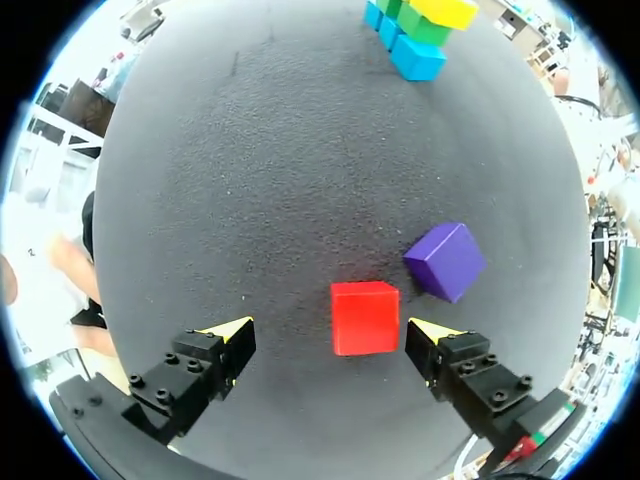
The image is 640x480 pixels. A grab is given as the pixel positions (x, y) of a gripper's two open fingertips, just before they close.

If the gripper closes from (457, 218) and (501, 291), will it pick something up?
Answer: No

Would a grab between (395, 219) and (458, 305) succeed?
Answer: Yes

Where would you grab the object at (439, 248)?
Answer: [[408, 201], [463, 305]]

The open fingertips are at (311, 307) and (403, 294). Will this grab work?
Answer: Yes

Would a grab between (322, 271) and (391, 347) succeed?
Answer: Yes

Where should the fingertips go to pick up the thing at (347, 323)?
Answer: [[311, 313], [405, 308]]

